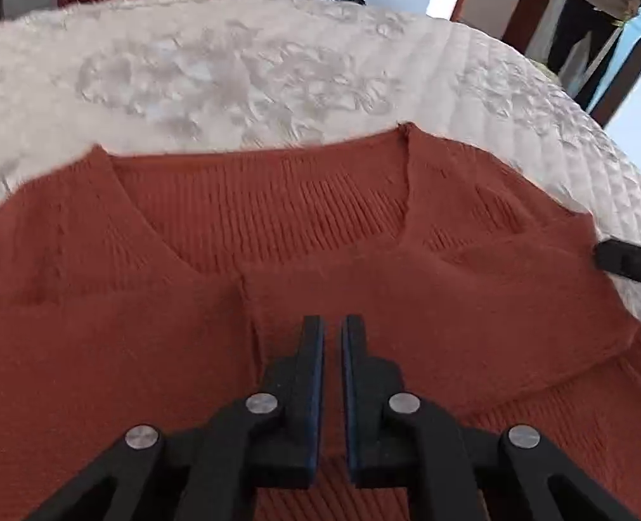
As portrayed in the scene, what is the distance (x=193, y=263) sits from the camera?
15.8 cm

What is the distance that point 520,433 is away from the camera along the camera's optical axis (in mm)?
67

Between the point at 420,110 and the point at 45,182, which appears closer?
the point at 45,182

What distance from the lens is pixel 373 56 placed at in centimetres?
32.7

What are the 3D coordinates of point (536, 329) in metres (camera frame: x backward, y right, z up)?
(-0.166, 0.103, -0.035)

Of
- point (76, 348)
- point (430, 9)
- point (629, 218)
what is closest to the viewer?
point (76, 348)

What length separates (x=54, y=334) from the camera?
120 millimetres

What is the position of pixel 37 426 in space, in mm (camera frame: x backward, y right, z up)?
(-100, -97, -60)

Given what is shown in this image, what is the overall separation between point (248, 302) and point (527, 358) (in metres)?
0.125

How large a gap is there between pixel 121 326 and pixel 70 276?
0.118 feet

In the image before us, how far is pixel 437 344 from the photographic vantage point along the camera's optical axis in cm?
15.2

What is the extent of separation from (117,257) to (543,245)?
0.219 meters

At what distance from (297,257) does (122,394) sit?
0.094 m

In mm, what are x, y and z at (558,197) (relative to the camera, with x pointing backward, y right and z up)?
(-258, 183, 45)

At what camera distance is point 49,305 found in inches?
4.94

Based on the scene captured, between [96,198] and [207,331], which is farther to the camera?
[96,198]

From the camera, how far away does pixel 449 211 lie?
20.5 cm

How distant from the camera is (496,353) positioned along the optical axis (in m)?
0.155

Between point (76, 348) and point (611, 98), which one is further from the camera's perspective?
point (611, 98)

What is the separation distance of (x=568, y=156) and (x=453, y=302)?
9.85 inches

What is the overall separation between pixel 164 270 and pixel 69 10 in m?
0.386

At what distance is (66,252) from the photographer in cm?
14.4

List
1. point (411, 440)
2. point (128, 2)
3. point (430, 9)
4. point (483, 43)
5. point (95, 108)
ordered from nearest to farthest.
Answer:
point (411, 440)
point (95, 108)
point (128, 2)
point (483, 43)
point (430, 9)
